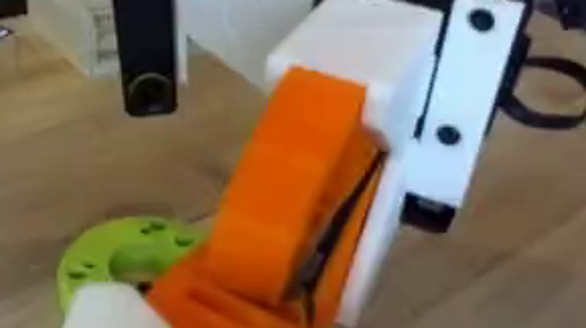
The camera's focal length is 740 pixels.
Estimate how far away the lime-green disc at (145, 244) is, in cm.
42.3
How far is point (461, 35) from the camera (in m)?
0.196
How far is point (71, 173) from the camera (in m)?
0.493
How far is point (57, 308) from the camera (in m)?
0.393
